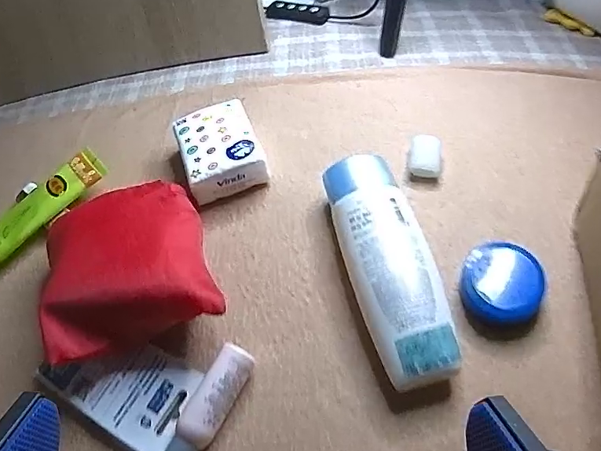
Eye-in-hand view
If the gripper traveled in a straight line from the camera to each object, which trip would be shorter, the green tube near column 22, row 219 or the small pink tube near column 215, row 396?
the small pink tube
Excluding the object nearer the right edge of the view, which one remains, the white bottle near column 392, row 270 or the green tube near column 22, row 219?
the green tube
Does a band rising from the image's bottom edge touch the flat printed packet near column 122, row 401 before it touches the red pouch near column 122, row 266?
yes
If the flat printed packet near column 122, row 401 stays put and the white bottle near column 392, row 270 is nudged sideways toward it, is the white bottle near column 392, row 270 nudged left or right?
left
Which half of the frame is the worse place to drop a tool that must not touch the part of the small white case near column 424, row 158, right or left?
right
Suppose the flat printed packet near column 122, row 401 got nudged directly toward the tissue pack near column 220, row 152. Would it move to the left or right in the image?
right
